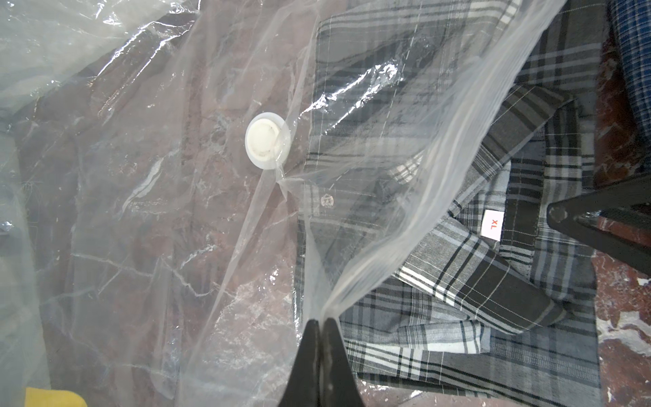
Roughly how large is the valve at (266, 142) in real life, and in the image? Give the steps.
True span ≈ 5.8 cm
Endpoints: (260, 168), (274, 113)
Apparent span = sqrt((274 - 260)^2 + (168 - 113)^2) = 57 px
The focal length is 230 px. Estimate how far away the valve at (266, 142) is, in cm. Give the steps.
Distance from the camera = focal length * true span / apparent span = 230 * 5.8 / 57 = 23.4 cm
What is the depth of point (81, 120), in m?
0.320
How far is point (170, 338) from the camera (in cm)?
26.5
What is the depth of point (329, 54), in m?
0.210
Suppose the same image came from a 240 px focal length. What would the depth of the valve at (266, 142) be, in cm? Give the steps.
Distance from the camera = focal length * true span / apparent span = 240 * 5.8 / 57 = 24.4 cm
